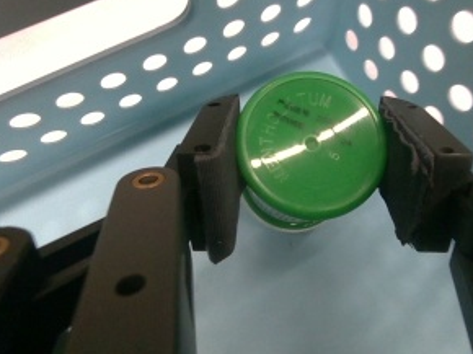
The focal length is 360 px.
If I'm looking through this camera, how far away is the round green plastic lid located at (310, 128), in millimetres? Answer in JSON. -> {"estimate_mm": 90}
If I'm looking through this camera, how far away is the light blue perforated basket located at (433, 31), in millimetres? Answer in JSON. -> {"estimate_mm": 106}
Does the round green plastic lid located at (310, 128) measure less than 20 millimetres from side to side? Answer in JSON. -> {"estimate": false}
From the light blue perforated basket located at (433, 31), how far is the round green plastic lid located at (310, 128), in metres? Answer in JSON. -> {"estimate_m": 0.051}
